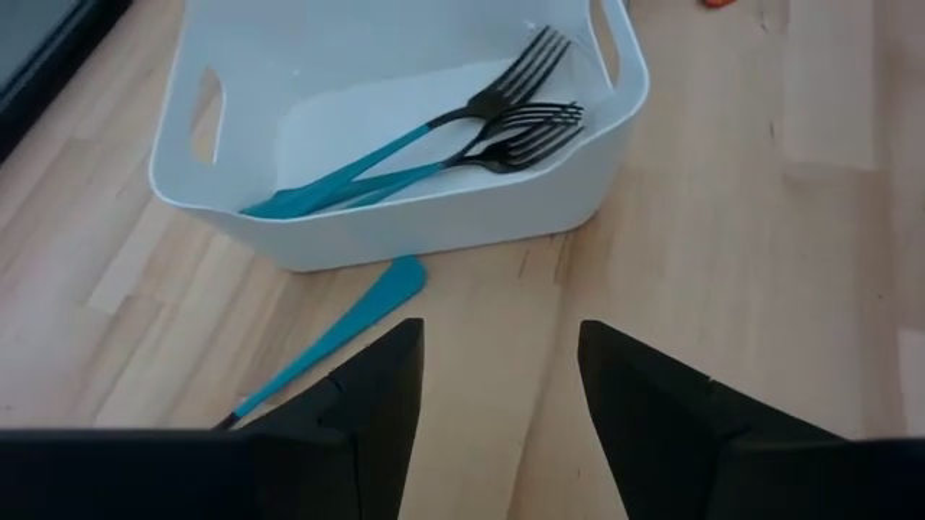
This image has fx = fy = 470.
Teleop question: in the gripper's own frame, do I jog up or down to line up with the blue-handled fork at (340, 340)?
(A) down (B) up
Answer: (A) down
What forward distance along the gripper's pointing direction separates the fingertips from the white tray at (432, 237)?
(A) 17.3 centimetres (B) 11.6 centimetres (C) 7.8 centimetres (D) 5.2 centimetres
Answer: (B) 11.6 centimetres
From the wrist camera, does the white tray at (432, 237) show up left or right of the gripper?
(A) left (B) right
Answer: (A) left
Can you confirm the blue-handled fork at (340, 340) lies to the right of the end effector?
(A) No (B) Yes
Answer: (A) No
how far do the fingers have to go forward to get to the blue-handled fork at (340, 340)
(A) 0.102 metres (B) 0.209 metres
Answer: (A) 0.102 metres
